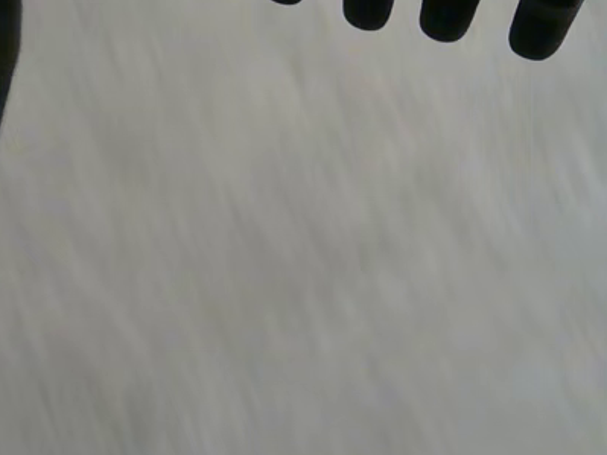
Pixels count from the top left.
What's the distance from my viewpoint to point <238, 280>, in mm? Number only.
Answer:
602
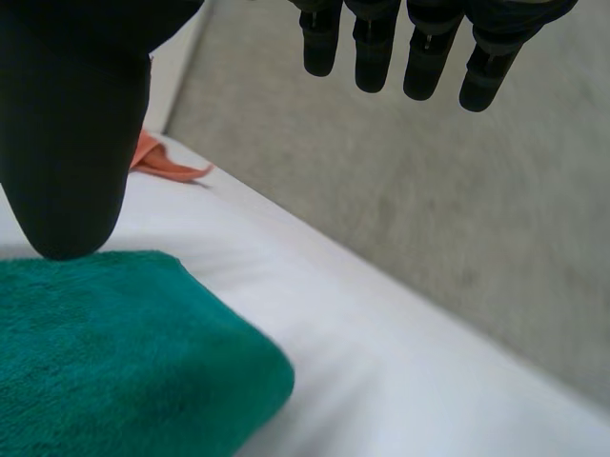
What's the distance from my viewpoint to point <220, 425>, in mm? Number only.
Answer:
206
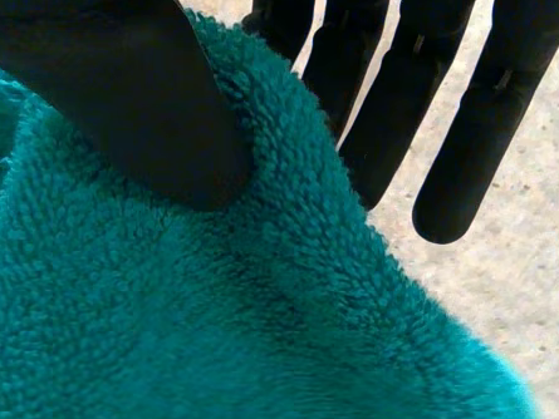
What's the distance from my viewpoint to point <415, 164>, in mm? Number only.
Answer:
599
